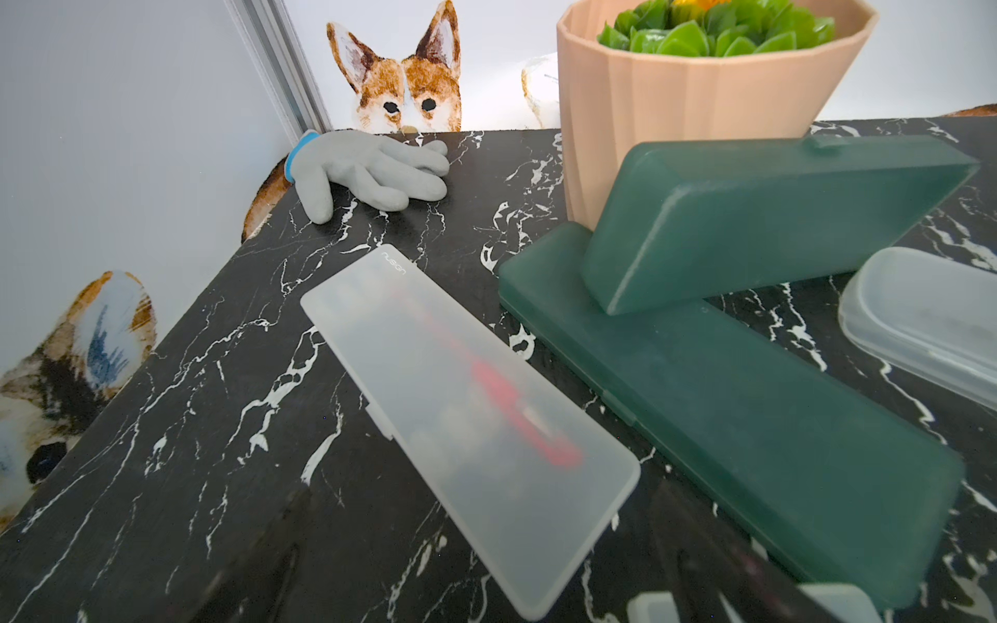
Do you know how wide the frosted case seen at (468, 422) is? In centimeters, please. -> 6.8
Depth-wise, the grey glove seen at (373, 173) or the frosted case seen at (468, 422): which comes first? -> frosted case
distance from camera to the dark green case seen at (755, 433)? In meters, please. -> 0.138
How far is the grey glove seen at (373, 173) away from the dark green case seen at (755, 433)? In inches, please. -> 12.3
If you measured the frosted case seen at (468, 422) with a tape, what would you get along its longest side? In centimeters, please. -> 19.2
